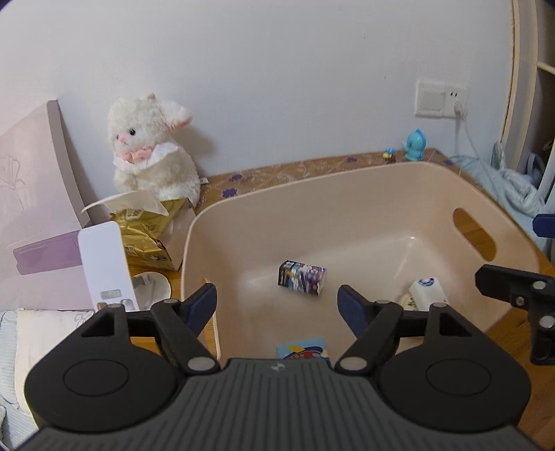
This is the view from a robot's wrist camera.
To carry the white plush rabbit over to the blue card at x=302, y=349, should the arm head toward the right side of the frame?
yes

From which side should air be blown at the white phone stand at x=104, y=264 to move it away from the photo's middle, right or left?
right

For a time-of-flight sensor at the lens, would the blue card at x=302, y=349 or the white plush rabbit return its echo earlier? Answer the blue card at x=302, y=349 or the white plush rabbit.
the blue card

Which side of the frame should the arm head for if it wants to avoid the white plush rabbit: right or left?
right

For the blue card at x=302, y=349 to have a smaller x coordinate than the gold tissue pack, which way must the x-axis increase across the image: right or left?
left

